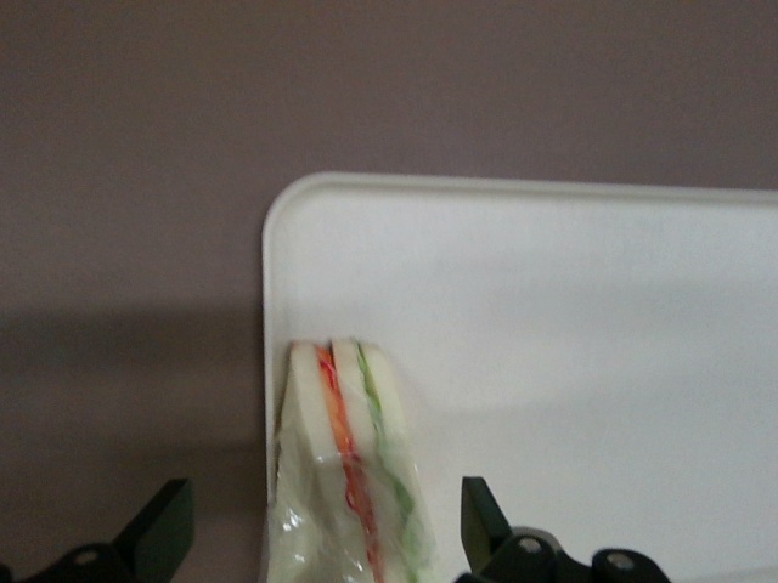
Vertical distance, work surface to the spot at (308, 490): 58 mm
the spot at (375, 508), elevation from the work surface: 68 mm
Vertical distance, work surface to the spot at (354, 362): 17 mm
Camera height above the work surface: 252 mm
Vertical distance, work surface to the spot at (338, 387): 29 mm
